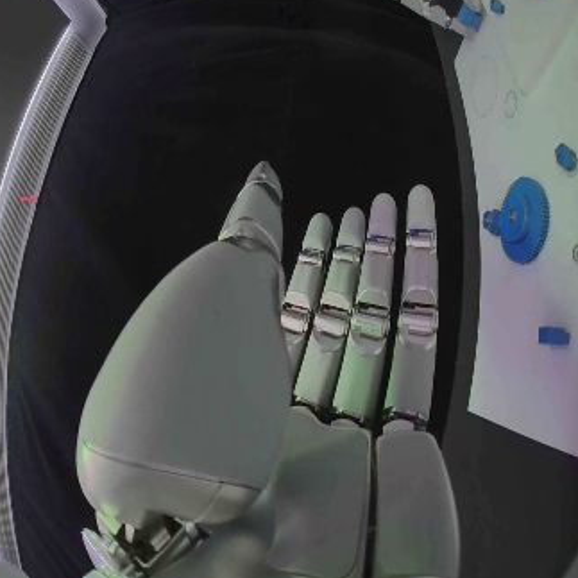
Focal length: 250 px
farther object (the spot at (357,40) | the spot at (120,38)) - the spot at (120,38)
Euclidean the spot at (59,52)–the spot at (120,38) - 38.9 cm
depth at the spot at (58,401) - 59.3 cm
